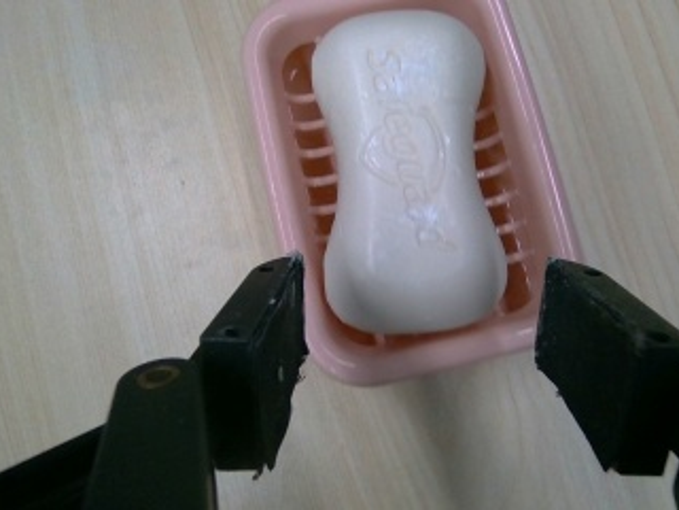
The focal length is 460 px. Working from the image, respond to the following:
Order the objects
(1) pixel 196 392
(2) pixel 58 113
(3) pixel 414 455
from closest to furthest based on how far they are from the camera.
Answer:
(1) pixel 196 392 < (3) pixel 414 455 < (2) pixel 58 113

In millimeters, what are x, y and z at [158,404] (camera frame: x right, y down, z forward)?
(-23, 19, 62)

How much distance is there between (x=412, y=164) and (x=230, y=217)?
0.08 meters

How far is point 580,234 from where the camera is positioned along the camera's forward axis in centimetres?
16.0

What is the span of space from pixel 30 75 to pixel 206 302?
0.11 m

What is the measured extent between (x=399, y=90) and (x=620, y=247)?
10.2cm

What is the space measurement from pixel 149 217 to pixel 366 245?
0.304 feet

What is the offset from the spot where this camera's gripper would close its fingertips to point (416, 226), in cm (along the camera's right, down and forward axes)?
(0.2, -1.4, 0.6)

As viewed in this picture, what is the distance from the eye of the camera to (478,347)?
12.8 cm

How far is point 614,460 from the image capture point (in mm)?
70

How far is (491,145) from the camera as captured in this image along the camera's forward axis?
5.87 inches

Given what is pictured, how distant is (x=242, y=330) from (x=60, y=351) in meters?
0.13

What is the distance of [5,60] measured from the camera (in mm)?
185

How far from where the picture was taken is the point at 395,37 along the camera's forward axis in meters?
0.12

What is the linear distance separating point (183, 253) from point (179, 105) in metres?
0.06

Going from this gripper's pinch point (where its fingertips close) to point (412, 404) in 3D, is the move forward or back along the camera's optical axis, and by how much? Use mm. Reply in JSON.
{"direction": "forward", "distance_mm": 48}

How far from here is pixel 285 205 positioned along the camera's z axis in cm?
13.7

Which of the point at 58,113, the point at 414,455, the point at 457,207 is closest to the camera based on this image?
the point at 457,207

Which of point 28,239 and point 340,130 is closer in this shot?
point 340,130

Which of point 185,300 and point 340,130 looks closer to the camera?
point 340,130

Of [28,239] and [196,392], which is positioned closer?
[196,392]

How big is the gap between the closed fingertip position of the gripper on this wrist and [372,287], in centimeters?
1.3

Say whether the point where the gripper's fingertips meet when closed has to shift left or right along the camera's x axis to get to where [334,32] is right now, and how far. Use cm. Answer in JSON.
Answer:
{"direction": "left", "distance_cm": 1.9}

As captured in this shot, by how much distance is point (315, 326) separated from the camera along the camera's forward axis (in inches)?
5.23

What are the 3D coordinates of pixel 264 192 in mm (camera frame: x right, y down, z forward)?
(-27, -23, 171)

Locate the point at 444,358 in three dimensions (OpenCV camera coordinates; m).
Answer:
(0.030, 0.029, 0.129)

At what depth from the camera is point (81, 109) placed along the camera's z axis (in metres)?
0.18
